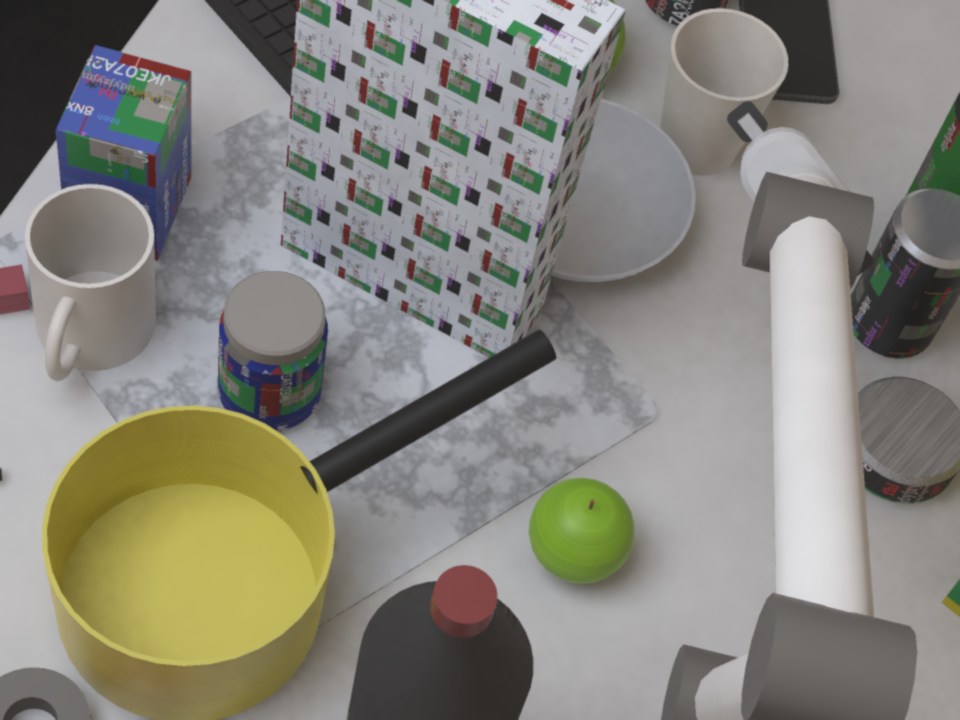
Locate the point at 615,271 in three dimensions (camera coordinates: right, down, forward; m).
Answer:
(0.096, -0.062, 1.379)

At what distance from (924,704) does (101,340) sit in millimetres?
582

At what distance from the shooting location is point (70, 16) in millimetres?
2582

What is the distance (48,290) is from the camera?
4.049 feet

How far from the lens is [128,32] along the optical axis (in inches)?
101.57

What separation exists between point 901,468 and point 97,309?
0.539 metres

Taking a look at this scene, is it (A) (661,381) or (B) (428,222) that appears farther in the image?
(A) (661,381)

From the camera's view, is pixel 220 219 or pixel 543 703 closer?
pixel 543 703

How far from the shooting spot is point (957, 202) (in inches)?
51.92

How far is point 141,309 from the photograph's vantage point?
1.273 metres

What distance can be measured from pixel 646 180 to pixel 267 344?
352 mm

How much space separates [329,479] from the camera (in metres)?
1.179

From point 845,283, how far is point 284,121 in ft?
1.807

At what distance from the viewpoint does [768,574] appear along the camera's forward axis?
129.0 cm

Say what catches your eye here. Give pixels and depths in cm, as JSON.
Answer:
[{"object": "box", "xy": [130, 133], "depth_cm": 126.1}, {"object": "mug", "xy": [91, 252], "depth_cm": 132.0}]

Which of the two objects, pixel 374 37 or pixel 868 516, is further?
pixel 868 516

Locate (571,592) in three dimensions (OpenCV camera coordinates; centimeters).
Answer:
(5.9, 15.1, 126.5)

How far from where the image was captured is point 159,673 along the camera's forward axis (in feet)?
3.651
